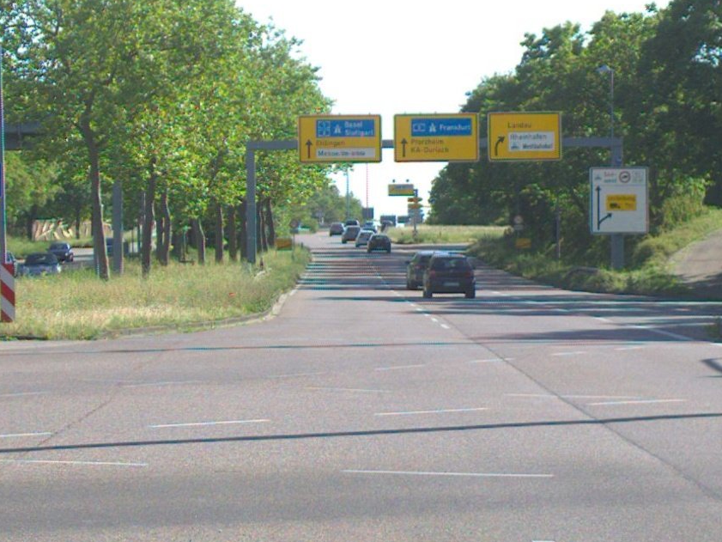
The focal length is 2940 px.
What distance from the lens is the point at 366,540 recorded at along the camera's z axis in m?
15.6

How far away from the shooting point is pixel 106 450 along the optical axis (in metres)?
22.2

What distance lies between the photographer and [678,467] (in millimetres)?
20663

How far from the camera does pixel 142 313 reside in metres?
52.2

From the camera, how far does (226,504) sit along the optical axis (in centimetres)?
1777

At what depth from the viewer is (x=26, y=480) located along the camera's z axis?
19.5 meters

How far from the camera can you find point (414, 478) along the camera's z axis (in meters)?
19.9

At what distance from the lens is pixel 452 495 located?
1851 centimetres

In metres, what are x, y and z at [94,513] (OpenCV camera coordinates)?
(-1.55, 1.40, 17.08)

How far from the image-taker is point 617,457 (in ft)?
70.5
